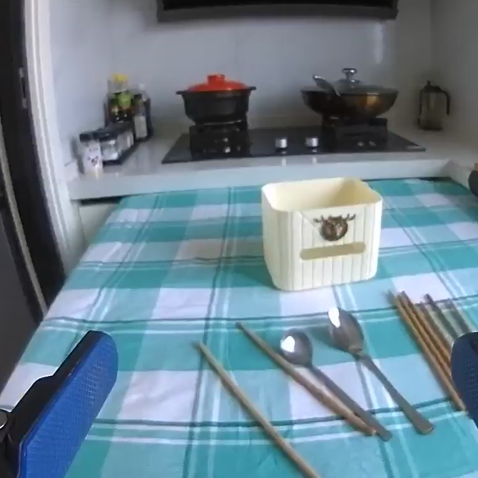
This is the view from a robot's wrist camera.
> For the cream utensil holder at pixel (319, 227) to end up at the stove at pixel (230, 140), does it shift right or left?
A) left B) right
A)
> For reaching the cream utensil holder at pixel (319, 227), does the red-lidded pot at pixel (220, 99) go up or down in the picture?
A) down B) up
A)
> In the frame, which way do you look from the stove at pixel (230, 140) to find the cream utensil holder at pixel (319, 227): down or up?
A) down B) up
A)
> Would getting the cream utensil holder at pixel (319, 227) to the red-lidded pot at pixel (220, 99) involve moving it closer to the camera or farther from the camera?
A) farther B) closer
A)
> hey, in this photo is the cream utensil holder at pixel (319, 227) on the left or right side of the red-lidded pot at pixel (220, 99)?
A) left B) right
B)
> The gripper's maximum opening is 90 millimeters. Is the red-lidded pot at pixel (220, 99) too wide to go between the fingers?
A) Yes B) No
A)
